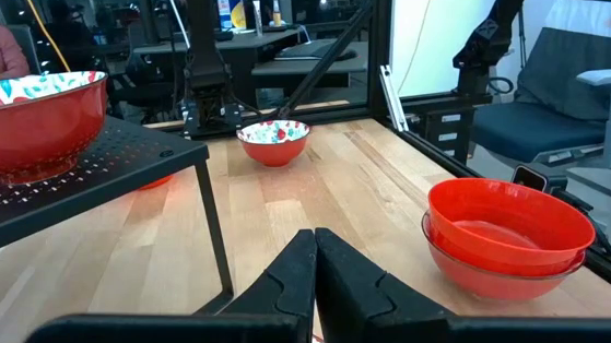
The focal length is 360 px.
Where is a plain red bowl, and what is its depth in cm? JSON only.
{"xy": [502, 222], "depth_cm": 33.7}
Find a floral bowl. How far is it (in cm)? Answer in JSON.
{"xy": [13, 126], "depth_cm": 18.9}
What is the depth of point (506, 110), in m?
1.807
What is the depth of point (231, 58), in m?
1.090
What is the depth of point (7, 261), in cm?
40.6
